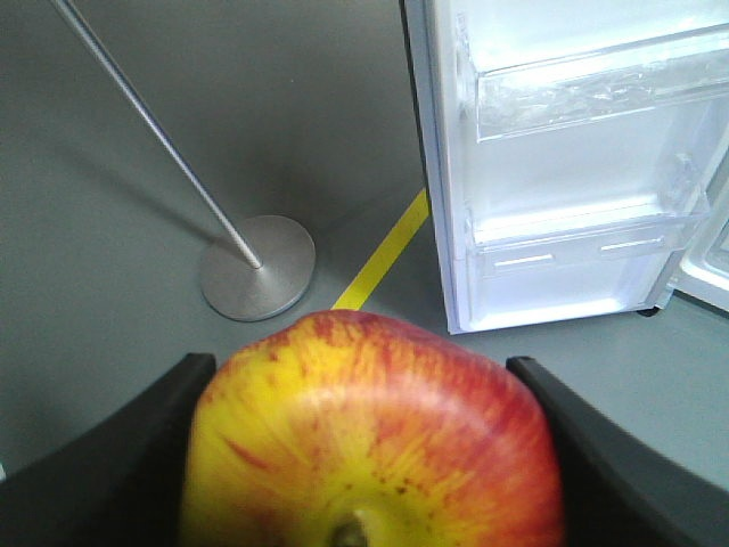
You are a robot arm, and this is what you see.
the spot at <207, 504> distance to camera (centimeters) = 7
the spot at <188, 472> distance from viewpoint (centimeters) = 7
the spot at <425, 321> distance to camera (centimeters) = 118
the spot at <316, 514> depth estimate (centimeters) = 9
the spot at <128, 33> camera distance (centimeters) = 199
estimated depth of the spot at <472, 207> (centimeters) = 72
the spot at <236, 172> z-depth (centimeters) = 152
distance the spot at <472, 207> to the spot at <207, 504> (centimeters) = 68
